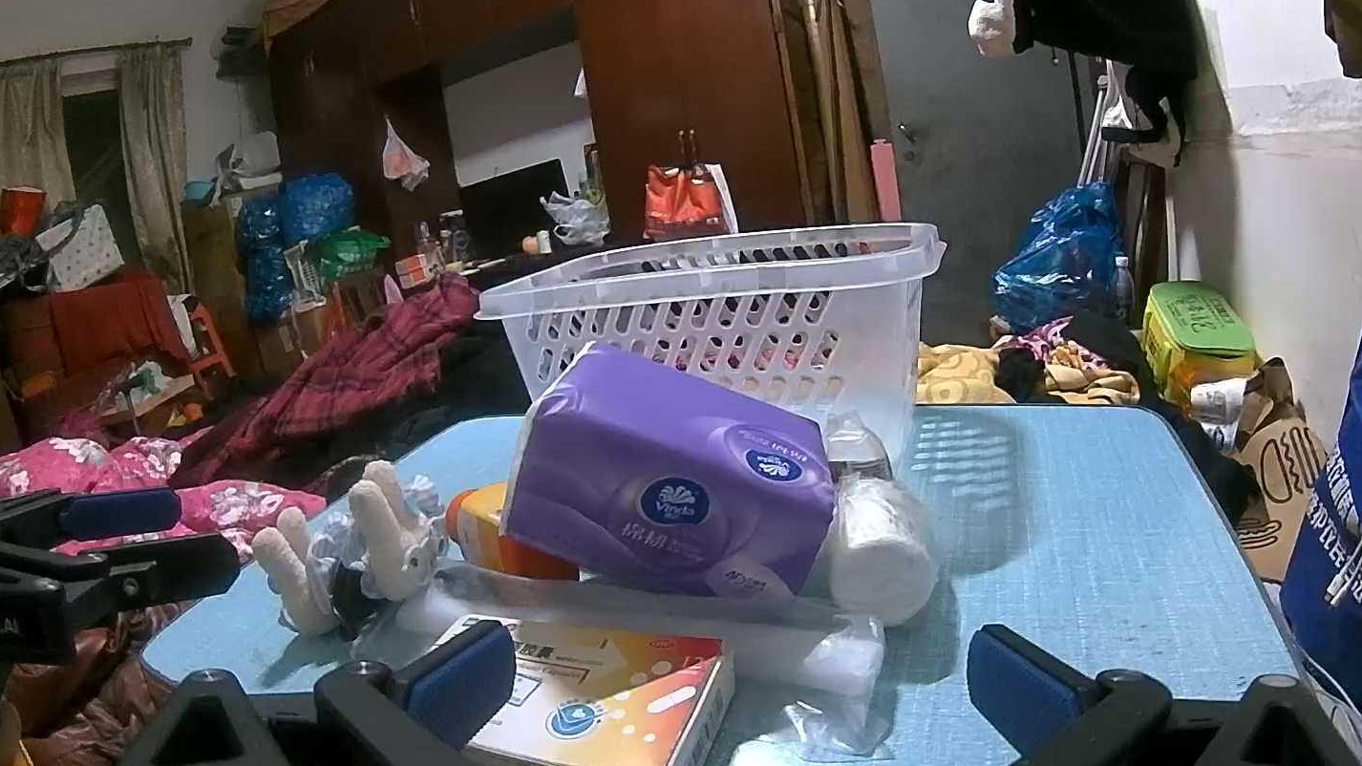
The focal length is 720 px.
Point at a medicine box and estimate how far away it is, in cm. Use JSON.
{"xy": [609, 711], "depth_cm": 22.4}
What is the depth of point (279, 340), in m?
2.873
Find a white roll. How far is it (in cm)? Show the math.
Pixel: (881, 547)
Edges: (827, 538), (939, 567)
Span in pixels = sqrt((939 - 827)**2 + (567 - 538)**2) = 116 px
Actual span ~ 4.5 cm
Distance from the camera = focal length * actual span / span in pixels = 720 * 4.5 / 116 = 27.9 cm
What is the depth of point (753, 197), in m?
2.493
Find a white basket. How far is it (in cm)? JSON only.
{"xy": [752, 299], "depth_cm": 36.6}
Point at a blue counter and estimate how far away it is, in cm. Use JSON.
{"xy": [1085, 547], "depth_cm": 31.2}
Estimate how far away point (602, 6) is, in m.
2.313
